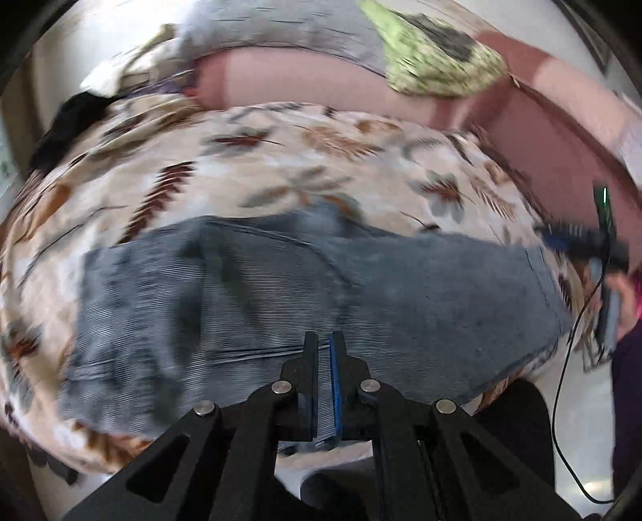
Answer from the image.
Question: Between the spot at <229, 75> and the floral bed cover @ <280, 160>, what's the distance in cm? Roughly is fine. Just the number.
Answer: 39

Question: Work out how far the spot at <323, 314> is from the camera's viewpoint. Report lengths in cm. Roughly is fine. Just the number.
Answer: 20

Question: Estimate the distance between the camera and the floral bed cover @ <280, 160>. Report lengths in cm. Roughly is fine. Just the number.
Answer: 36

Question: What's the distance from my viewpoint to the spot at <291, 402> in cm? Roughly is fine. Just the number.
Answer: 7

Question: Report the point-to-point distance between the spot at <360, 221> and the spot at <323, 314>. Report lengths in cm. Roughly is fine. Just the number.
Answer: 16

Question: The spot at <323, 116> or the spot at <144, 206>, which one's closer?
Answer: spot at <144, 206>

Question: How far is the spot at <173, 135> located from the spot at <144, 206> in cm? Roughly is fine. Just the number.
Answer: 24

Question: Estimate depth: the spot at <229, 75>. Report lengths in cm. Roughly is fine. Just the number.
Answer: 45

